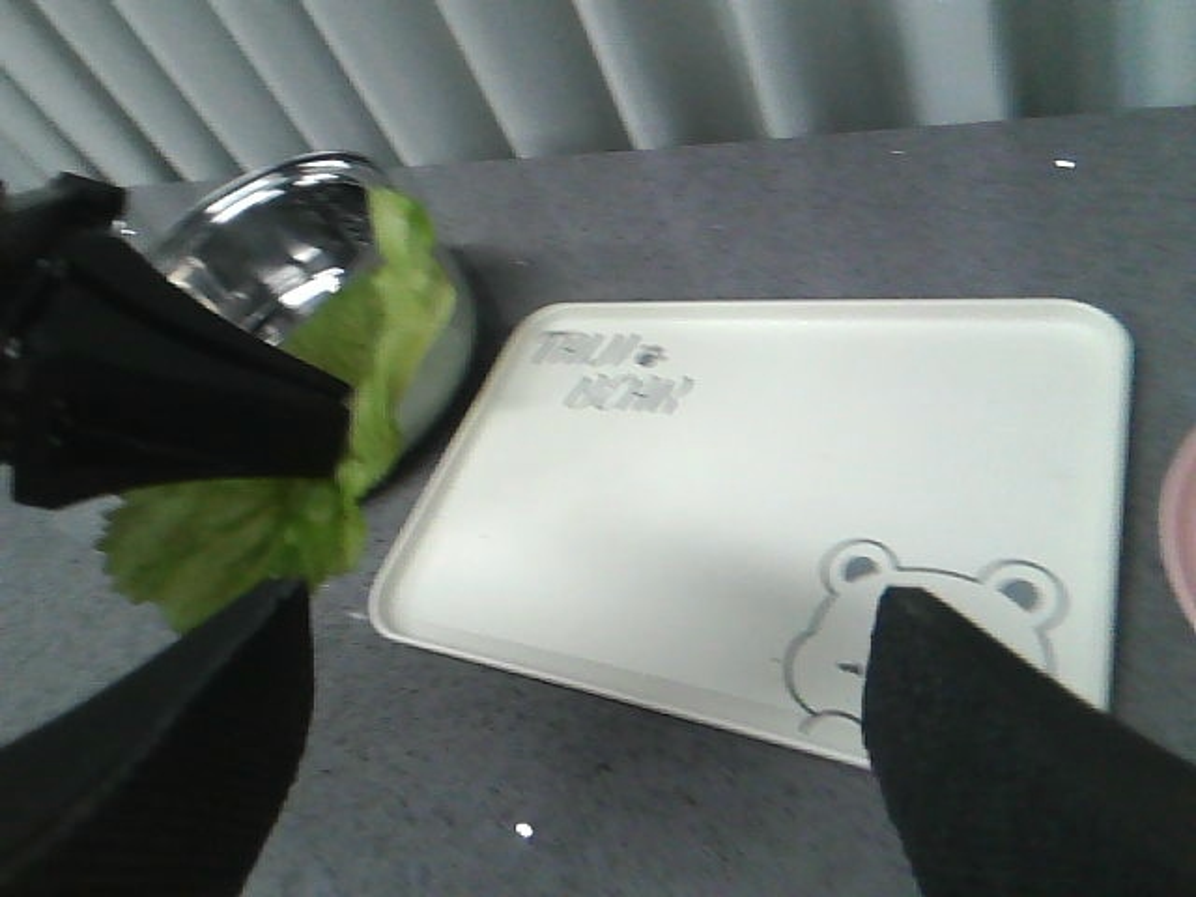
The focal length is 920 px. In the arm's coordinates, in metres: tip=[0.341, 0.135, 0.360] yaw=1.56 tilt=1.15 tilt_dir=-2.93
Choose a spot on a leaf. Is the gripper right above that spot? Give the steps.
Leaf: pixel (232, 531)
Spot straight below the gripper: below the picture
Error right in the picture: about -0.131 m
Error up in the picture: about 0.088 m
Picture right, in the arm's axes = (cos(yaw), sin(yaw)) = (cos(1.56), sin(1.56)) = (0.011, 1.000)
Picture up, in the arm's axes = (-sin(yaw), cos(yaw)) = (-1.000, 0.011)
Move = error right * picture right + error up * picture up = -0.131 * (0.011, 1.000) + 0.088 * (-1.000, 0.011) = (-0.089, -0.130) m
New position = tip + move = (0.341, 0.135) + (-0.089, -0.130) = (0.252, 0.005) m
Distance to move = sqrt((-0.089)^2 + (-0.130)^2) = 0.158 m
Lined up (within 0.02 m)? 0.158 >= 0.02, so no
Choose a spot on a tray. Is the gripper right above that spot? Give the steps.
Tray: pixel (841, 432)
Spot straight below the gripper: below the picture
Error right in the picture: about 0.011 m
Error up in the picture: about 0.269 m
Picture right, in the arm's axes = (cos(yaw), sin(yaw)) = (cos(1.56), sin(1.56)) = (0.011, 1.000)
Picture up, in the arm's axes = (-sin(yaw), cos(yaw)) = (-1.000, 0.011)
Move = error right * picture right + error up * picture up = 0.011 * (0.011, 1.000) + 0.269 * (-1.000, 0.011) = (-0.269, 0.014) m
New position = tip + move = (0.341, 0.135) + (-0.269, 0.014) = (0.072, 0.149) m
Distance to move = sqrt((-0.269)^2 + 0.014^2) = 0.269 m
Lined up (within 0.02 m)? 0.269 >= 0.02, so no
